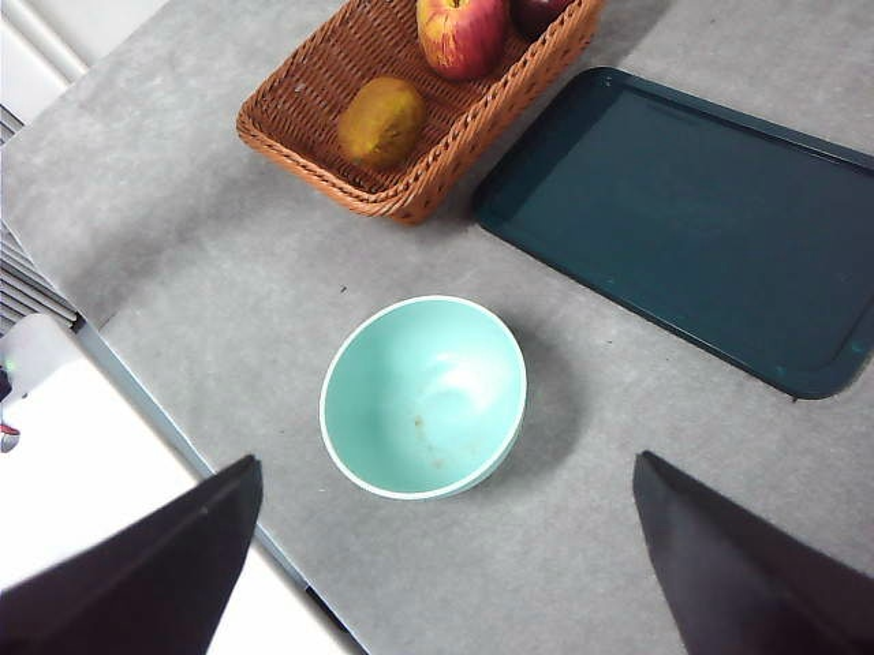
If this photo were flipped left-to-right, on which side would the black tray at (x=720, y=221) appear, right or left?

left

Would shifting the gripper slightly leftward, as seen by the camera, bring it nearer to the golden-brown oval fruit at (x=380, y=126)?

yes

